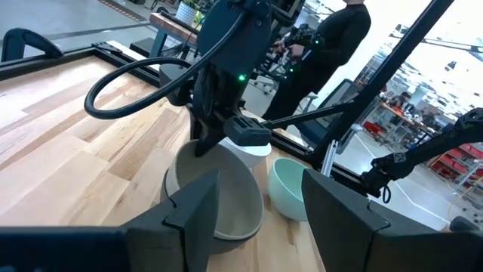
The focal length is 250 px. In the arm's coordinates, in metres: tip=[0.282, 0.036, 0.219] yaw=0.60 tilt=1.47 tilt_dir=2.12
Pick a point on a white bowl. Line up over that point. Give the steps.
White bowl: pixel (252, 154)
Where the gripper would land: below the picture
Error right in the picture ≈ 0.092 m
Error up in the picture ≈ 0.340 m
Picture right, in the arm's axes = (cos(yaw), sin(yaw)) = (cos(0.60), sin(0.60)) = (0.825, 0.565)
Picture up, in the arm's axes = (-sin(yaw), cos(yaw)) = (-0.565, 0.825)
Move = error right × picture right + error up × picture up = 0.092 × (0.825, 0.565) + 0.340 × (-0.565, 0.825) = (-0.116, 0.332) m
New position = tip + move = (0.282, 0.036) + (-0.116, 0.332) = (0.166, 0.368) m
Distance to move = √((-0.116)² + 0.332²) = 0.352 m
Lined up before moving (within 0.02 m)? 0.352 ≥ 0.02, so no
